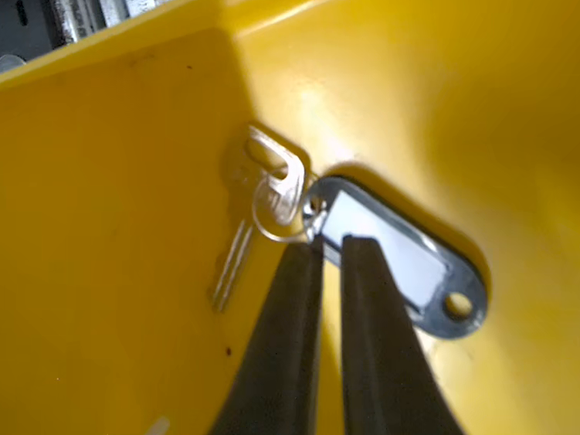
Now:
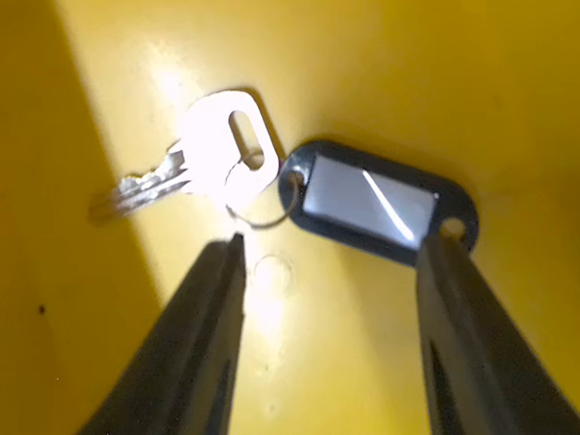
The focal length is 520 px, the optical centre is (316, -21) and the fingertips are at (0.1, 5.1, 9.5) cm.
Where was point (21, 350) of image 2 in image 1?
[217, 396]
